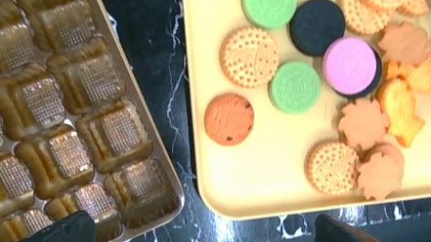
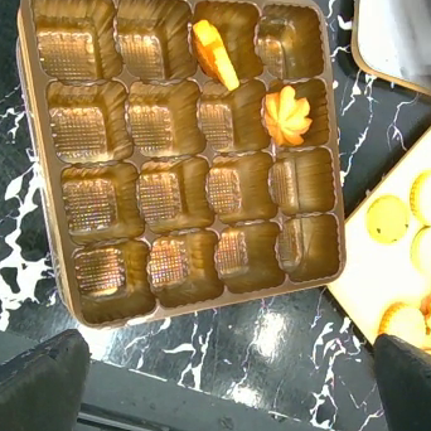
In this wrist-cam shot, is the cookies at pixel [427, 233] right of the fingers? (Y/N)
Y
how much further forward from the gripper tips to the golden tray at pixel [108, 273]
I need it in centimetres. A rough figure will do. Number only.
12
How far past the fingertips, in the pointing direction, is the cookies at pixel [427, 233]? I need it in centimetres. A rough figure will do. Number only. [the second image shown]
23
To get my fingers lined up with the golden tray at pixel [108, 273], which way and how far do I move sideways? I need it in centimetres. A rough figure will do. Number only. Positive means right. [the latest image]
-8
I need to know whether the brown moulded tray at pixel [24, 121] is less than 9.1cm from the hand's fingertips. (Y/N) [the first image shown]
N
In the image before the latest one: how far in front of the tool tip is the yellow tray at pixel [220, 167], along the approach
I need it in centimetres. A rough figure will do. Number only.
13
